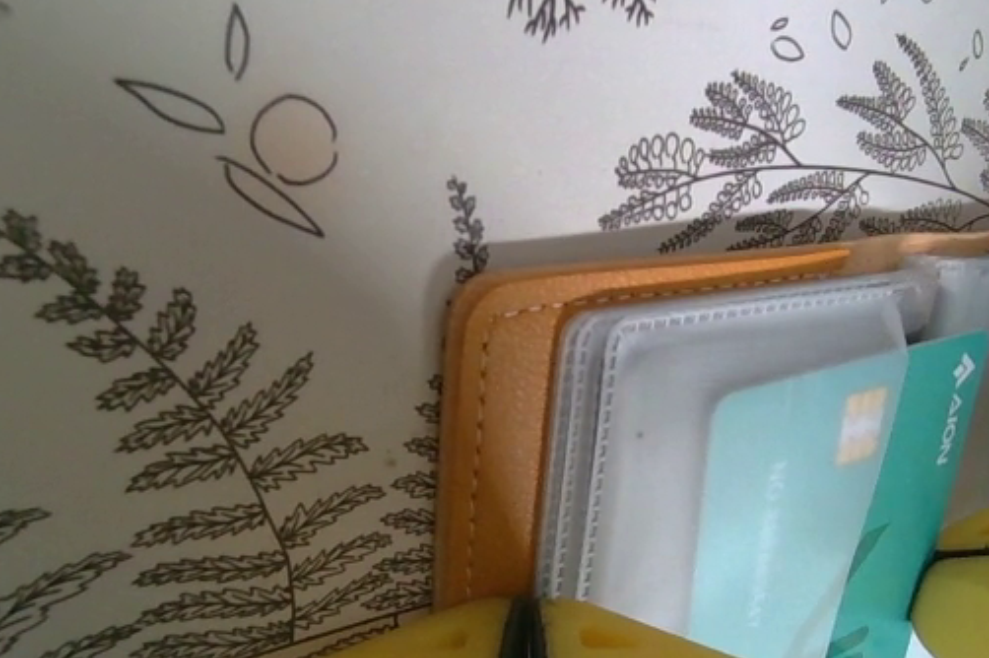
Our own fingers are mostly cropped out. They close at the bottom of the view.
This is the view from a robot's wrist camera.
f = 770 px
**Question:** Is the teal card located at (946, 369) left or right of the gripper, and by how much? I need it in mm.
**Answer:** 63 right

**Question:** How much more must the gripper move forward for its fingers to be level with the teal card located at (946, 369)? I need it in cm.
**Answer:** 3.1

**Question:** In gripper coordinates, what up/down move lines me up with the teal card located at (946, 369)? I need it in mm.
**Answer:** 20 up

